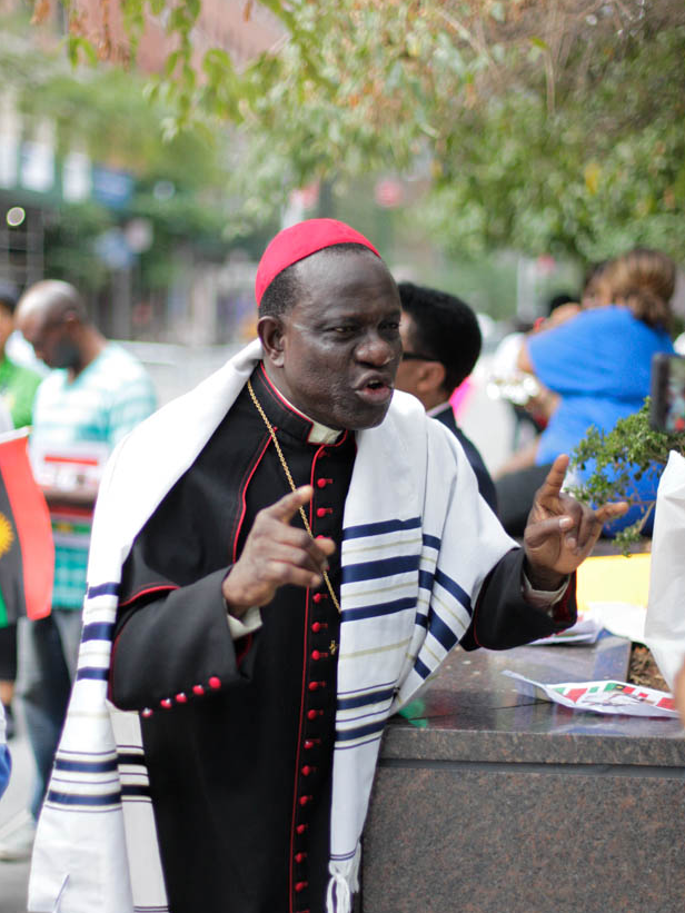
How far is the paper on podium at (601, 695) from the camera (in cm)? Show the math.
Edge pixels: (516, 689), (674, 704)
Actual span ~ 32.3 cm
Apparent span = sqrt((674 - 516)**2 + (704 - 689)**2) = 159 px
Focal length ~ 1380 px
Distance from the camera = focal length * actual span / apparent span = 1380 * 32.3 / 159 = 280.3 cm
